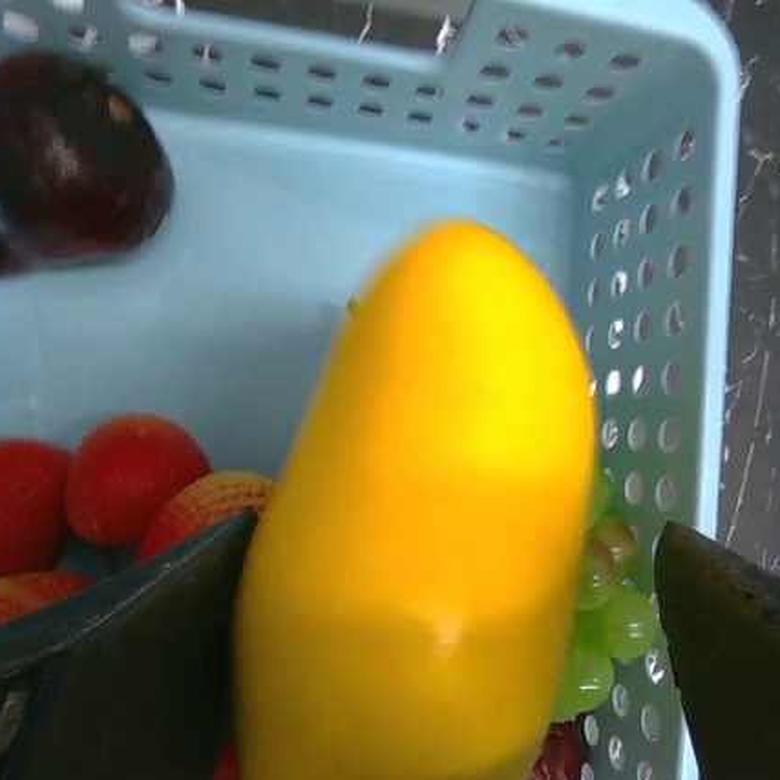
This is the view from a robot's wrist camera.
Straight-line range from the fingertips to the fruit at (406, 601): 5 centimetres.
